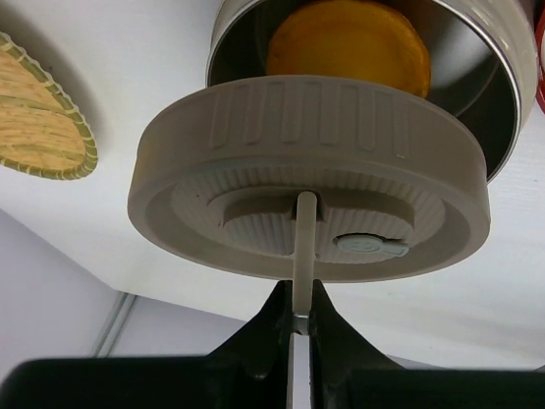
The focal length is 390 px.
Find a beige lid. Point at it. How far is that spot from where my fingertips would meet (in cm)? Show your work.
Where the fingertips would meet: pixel (300, 286), depth ~ 14.9 cm
Beige lid: pixel (394, 169), depth ~ 8.2 cm
Ahead = object depth - fingertip depth = 8.2 - 14.9 = -6.7 cm
Right of the fingertips ~ 2.0 cm
Down from the fingertips ~ -3.4 cm
Distance = sqrt(ahead**2 + right**2 + down**2) = sqrt((-6.7)**2 + 2.0**2 + (-3.4)**2) = 7.8 cm
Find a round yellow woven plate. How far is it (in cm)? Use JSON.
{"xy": [33, 132], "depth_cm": 28.5}
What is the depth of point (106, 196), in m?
0.372
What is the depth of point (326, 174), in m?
0.101
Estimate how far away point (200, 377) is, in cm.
3.3
